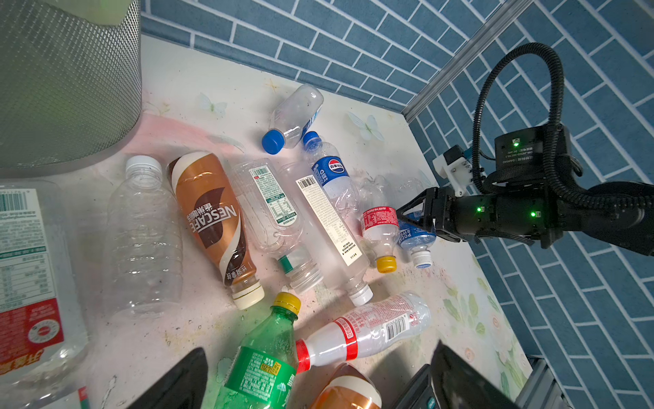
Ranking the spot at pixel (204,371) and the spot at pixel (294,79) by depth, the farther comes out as the spot at pixel (294,79).
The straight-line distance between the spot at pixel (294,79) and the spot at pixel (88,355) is 57 centimeters.
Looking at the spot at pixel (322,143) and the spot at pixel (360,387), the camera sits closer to the spot at pixel (360,387).
